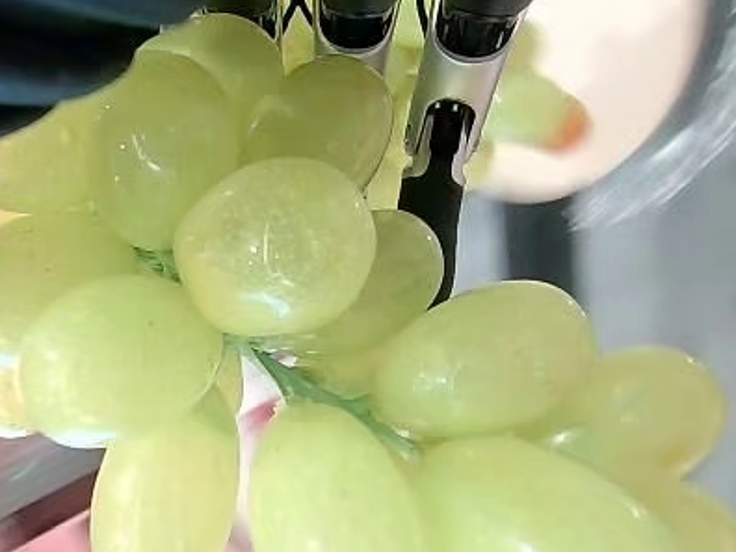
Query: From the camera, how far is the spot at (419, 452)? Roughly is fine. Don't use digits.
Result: eighty-seven millimetres
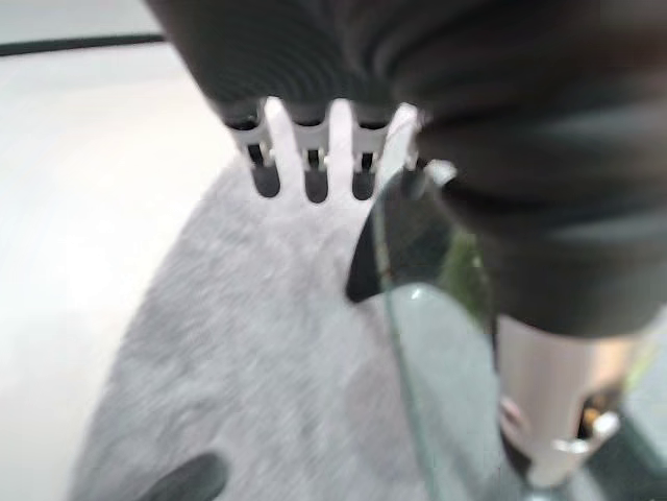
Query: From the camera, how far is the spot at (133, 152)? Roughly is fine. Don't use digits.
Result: seven hundred sixty-one millimetres
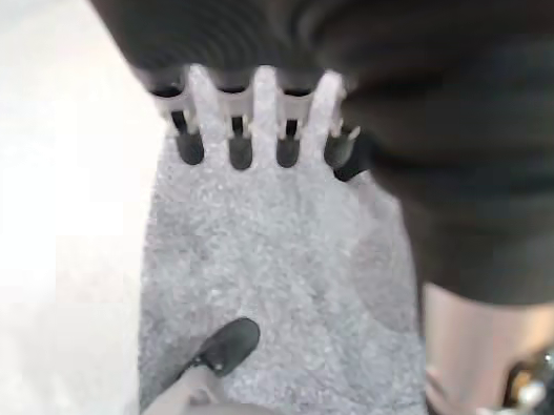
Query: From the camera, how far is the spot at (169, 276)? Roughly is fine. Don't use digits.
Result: five hundred seventy-seven millimetres
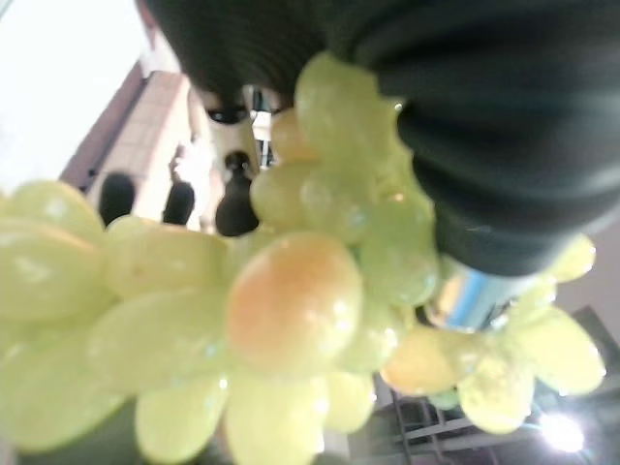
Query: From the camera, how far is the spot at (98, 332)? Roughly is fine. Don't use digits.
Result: seventy millimetres
